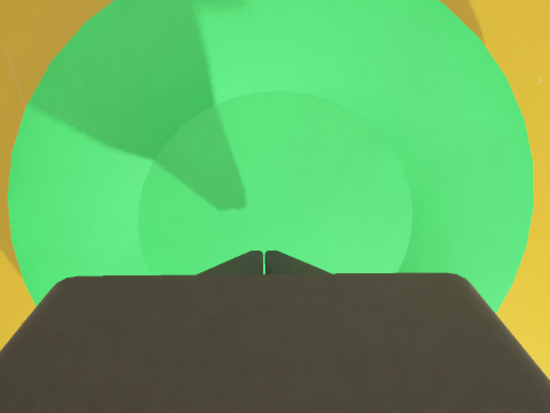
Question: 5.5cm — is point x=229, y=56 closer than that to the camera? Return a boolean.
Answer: False

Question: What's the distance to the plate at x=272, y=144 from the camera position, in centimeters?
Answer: 14.5cm.

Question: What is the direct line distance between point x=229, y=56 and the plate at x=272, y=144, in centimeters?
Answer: 3.2cm.

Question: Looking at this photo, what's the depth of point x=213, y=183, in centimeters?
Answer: 14.9cm.

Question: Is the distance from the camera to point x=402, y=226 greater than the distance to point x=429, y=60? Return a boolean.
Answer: True

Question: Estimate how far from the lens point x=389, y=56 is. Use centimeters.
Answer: 13.0cm.

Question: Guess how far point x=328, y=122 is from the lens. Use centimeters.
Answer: 14.3cm.

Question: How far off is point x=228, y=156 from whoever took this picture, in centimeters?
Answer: 14.6cm.

